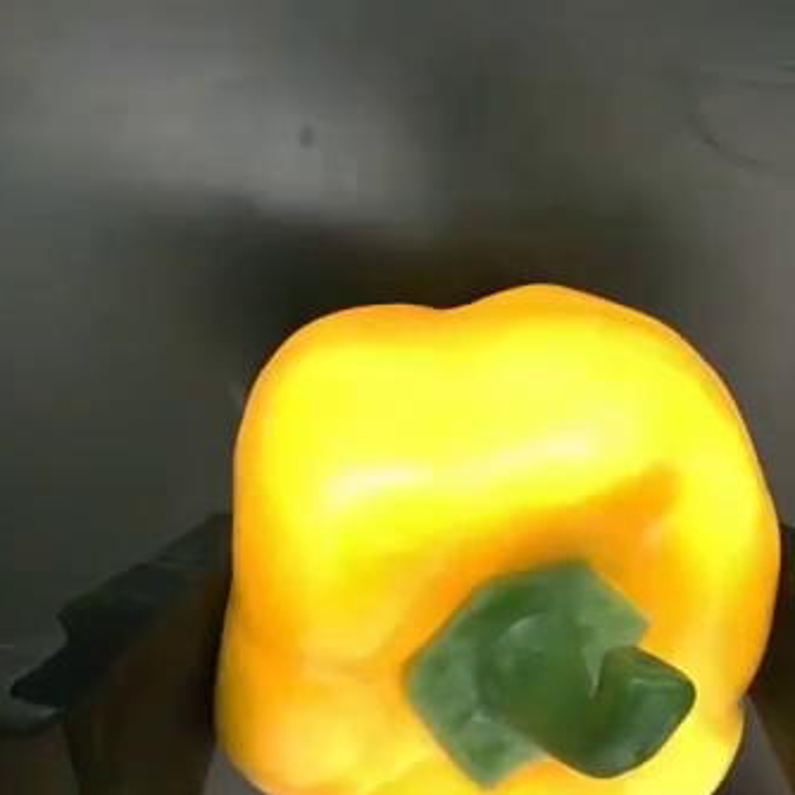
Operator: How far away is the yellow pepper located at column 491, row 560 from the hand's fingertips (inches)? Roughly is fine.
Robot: 1in
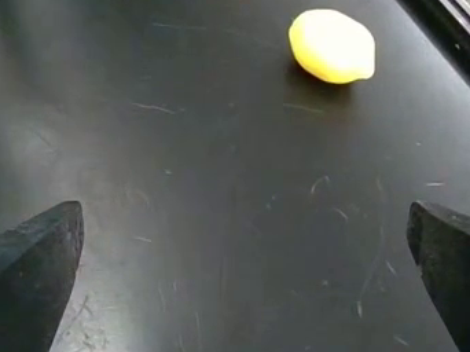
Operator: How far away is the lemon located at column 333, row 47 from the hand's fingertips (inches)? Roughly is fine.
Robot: 10in
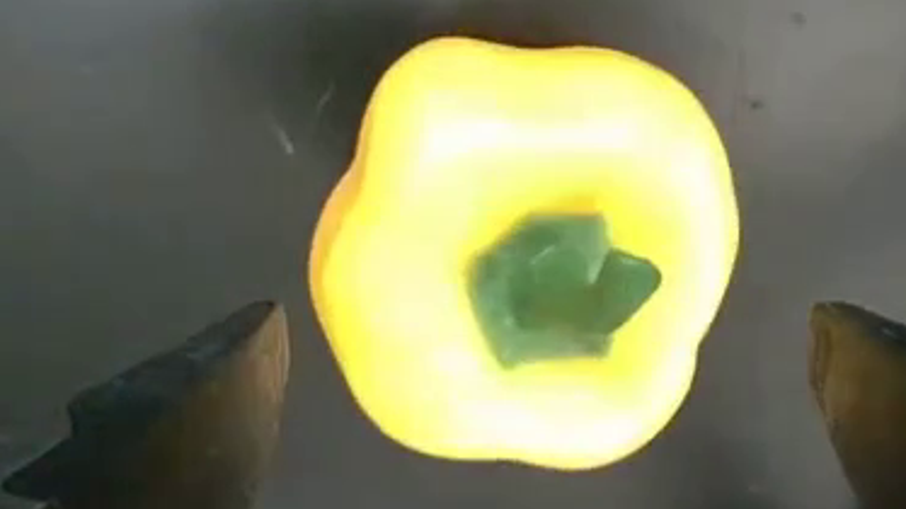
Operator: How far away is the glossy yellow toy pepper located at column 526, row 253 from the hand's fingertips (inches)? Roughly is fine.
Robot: 1in
